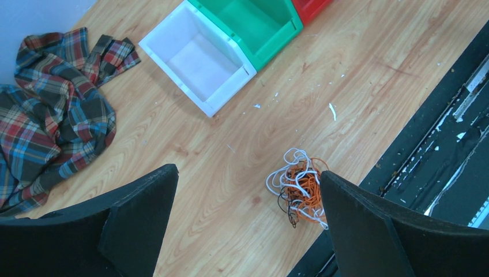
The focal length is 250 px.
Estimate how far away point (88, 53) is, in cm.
54.9
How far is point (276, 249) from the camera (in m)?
0.414
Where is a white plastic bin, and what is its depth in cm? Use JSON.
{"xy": [196, 53], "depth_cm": 51.1}
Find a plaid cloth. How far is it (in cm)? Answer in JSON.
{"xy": [56, 112], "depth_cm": 50.1}
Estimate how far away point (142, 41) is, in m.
0.445
